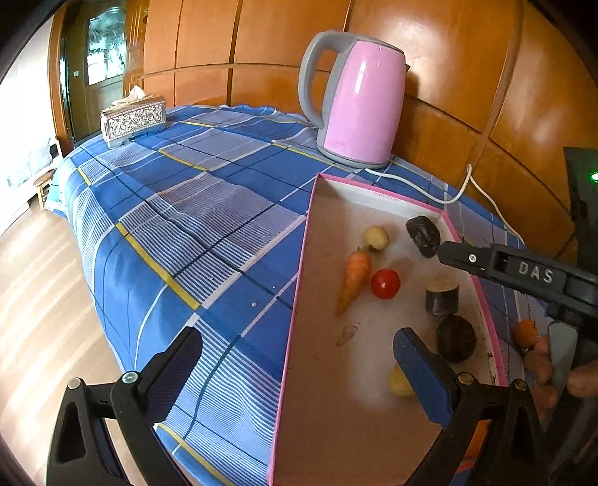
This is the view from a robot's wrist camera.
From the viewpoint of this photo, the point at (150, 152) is 351 millimetres away.
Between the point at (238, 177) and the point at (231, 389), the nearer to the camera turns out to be the point at (231, 389).
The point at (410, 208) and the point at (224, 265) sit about 241 millimetres from each other.
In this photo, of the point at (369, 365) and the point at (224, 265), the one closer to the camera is the point at (369, 365).
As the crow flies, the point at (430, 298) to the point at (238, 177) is 279 millimetres.
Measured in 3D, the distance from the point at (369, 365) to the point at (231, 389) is 99 millimetres.
